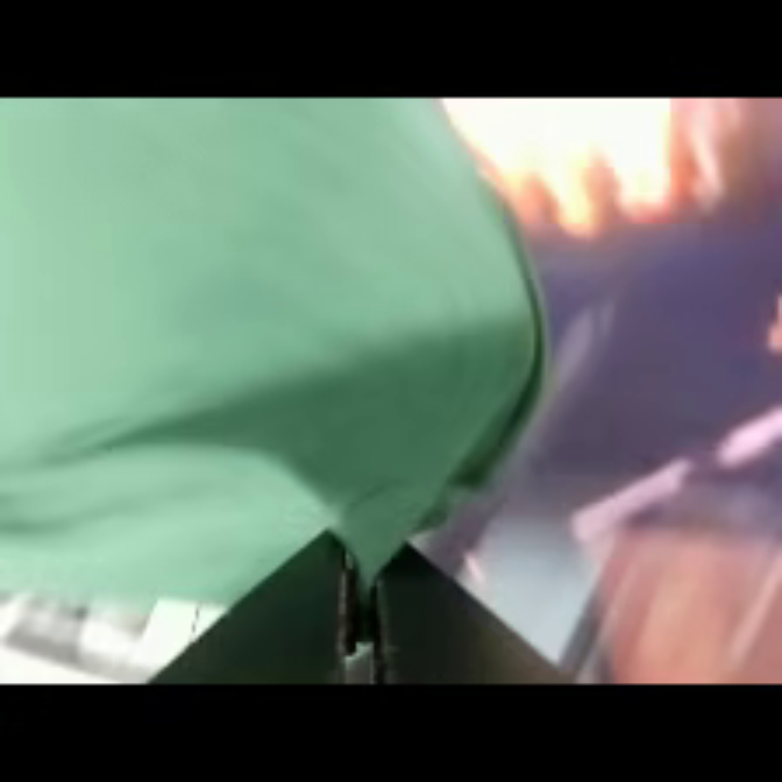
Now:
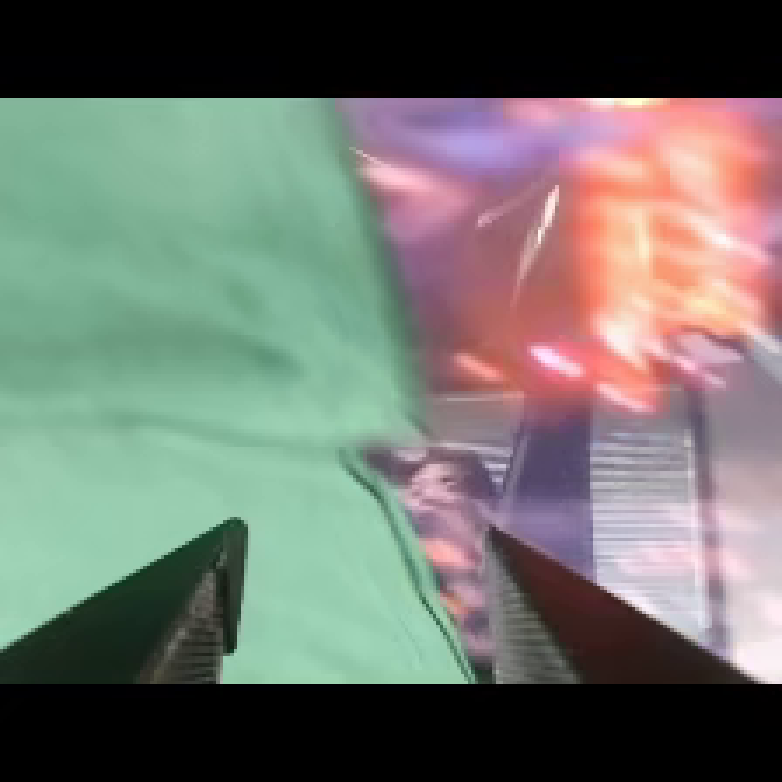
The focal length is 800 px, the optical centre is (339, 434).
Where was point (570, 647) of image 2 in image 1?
on the gripper
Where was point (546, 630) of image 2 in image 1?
on the gripper
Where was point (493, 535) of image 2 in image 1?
on the gripper
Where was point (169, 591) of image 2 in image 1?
on the gripper
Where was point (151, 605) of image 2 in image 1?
on the gripper
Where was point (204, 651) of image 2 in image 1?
on the gripper
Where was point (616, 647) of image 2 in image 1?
on the gripper
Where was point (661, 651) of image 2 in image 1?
on the gripper
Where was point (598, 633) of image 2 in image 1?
on the gripper
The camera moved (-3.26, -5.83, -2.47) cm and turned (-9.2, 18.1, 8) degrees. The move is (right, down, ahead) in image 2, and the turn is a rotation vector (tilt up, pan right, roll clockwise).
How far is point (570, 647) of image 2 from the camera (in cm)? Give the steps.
Match in image 1: it moves with the camera, so can't triangulate
Estimated depth ≈ 11.5 cm
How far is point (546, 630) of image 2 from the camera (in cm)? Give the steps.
Match in image 1: it moves with the camera, so can't triangulate
Estimated depth ≈ 12.4 cm
